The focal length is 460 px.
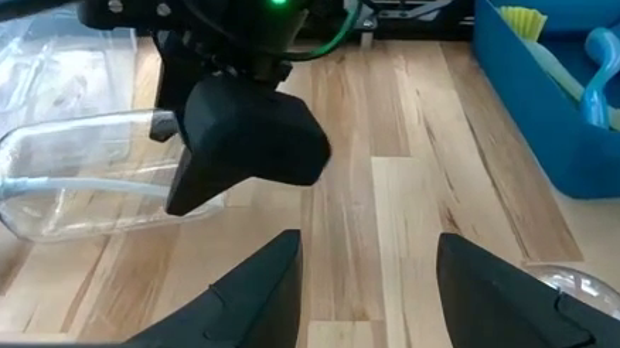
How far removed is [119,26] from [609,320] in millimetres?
209

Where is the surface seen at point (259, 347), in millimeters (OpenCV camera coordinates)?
(-7, 24, 65)

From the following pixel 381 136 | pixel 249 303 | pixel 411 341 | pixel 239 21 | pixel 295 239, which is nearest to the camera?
pixel 249 303

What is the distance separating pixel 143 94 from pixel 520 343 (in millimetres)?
427

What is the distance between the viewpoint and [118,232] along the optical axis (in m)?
0.312

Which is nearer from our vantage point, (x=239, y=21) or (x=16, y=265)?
(x=239, y=21)

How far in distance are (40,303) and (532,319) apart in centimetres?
28.7

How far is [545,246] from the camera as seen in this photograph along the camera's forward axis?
0.296 metres

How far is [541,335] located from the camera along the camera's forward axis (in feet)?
0.203

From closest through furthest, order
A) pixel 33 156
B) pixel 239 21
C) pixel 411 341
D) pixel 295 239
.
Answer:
pixel 295 239, pixel 239 21, pixel 411 341, pixel 33 156

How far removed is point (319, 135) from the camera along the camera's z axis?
20.8 cm

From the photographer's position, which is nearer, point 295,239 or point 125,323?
point 295,239

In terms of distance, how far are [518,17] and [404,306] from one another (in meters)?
0.329

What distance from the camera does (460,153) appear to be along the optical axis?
0.370 meters

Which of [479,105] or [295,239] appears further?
[479,105]

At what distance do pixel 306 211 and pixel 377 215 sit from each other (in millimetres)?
50

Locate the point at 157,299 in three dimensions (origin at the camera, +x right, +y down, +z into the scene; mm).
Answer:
(-89, 74, 274)

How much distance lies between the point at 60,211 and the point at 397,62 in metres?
0.342

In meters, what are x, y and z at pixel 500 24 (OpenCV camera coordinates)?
(0.174, -0.137, 0.409)

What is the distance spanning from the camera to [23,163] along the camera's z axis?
0.276 meters

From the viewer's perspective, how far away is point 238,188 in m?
0.342

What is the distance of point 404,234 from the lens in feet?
1.007

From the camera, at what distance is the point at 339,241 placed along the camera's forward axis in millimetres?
304
